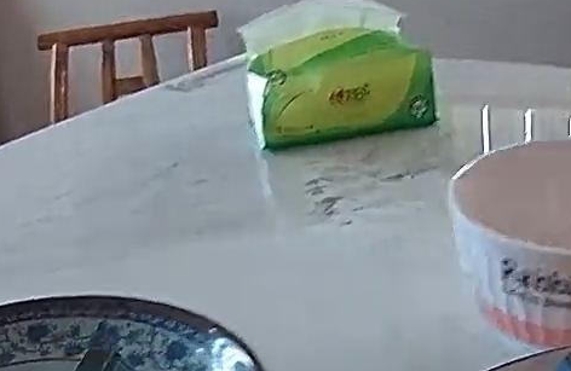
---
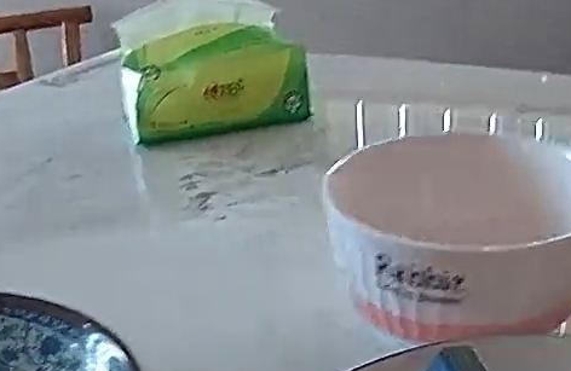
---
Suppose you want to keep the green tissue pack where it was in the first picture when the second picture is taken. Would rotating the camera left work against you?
no
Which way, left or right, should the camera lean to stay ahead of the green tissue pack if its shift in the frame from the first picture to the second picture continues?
left
